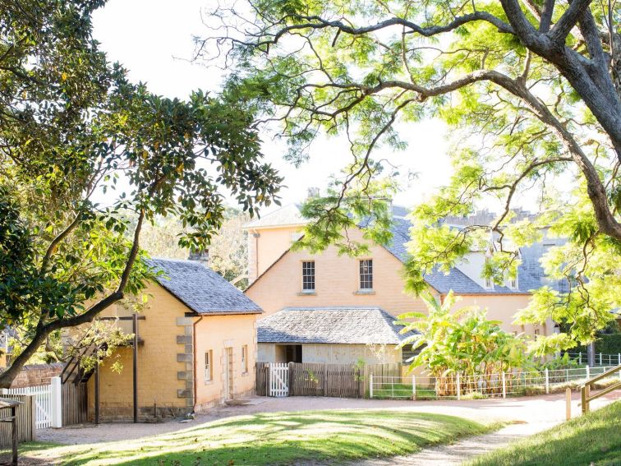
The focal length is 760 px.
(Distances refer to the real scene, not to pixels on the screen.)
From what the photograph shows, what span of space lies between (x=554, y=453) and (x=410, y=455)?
4419 millimetres

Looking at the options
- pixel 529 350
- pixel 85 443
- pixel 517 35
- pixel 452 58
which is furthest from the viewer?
pixel 529 350

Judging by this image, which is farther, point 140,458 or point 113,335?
point 113,335

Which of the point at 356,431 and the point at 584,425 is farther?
the point at 356,431

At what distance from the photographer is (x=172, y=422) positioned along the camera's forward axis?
25453 mm

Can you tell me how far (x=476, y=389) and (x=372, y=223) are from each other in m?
13.1

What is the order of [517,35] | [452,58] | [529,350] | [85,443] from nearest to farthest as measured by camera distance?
[517,35] → [452,58] → [85,443] → [529,350]

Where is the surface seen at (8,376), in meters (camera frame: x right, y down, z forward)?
(-4.67, 2.21, 11.79)

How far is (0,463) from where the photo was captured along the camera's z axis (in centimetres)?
1527

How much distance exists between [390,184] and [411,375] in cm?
1640

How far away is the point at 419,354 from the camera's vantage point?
97.9ft

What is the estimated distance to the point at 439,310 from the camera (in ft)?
101

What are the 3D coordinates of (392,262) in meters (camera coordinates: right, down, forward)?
(3.80, 1.38, 35.47)

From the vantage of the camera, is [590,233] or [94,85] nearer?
[94,85]

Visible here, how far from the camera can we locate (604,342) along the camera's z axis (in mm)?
41812

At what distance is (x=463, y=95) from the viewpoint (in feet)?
57.5

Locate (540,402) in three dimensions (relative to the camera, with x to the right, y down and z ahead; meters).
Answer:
(8.05, 5.91, 26.64)

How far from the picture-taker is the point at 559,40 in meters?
12.0

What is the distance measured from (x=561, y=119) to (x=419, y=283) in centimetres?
559

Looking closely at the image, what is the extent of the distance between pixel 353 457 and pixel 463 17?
27.2 feet

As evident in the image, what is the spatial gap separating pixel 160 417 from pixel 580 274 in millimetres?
14988

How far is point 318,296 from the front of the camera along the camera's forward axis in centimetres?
3759

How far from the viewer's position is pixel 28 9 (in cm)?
1237
